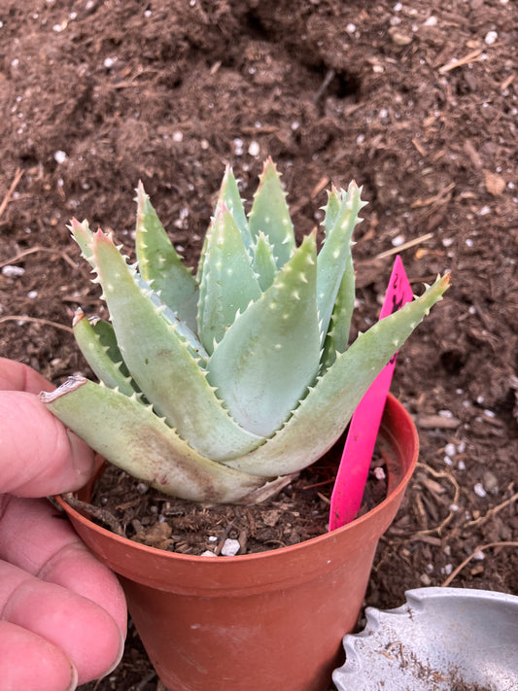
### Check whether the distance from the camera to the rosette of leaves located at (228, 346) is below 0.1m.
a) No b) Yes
a) No

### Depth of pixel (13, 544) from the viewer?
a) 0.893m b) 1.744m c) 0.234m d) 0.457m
c) 0.234m

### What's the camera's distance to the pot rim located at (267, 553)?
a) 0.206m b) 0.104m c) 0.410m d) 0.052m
a) 0.206m

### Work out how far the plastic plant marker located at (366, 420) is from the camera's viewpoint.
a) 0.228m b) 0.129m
a) 0.228m

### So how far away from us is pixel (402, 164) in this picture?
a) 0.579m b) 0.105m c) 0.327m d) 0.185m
c) 0.327m

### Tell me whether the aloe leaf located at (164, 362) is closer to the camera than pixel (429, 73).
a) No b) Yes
b) Yes

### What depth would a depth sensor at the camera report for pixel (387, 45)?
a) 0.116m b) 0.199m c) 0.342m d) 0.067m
c) 0.342m

